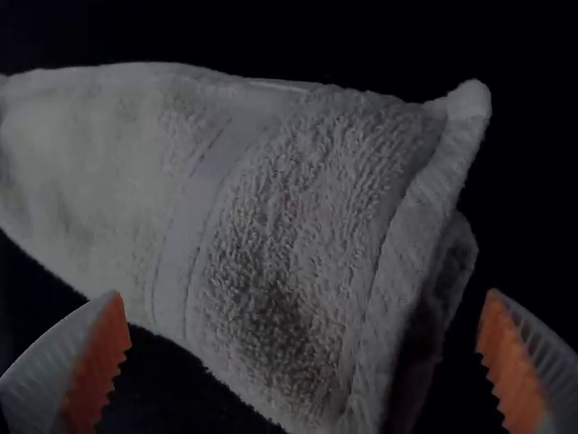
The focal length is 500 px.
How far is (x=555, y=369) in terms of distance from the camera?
93 mm

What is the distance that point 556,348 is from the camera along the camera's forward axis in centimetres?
9.8

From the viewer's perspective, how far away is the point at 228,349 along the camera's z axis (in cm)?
13.7

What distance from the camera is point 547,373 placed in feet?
0.302

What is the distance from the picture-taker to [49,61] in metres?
0.314

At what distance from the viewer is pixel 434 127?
12.2 centimetres

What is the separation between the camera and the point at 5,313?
0.930 ft
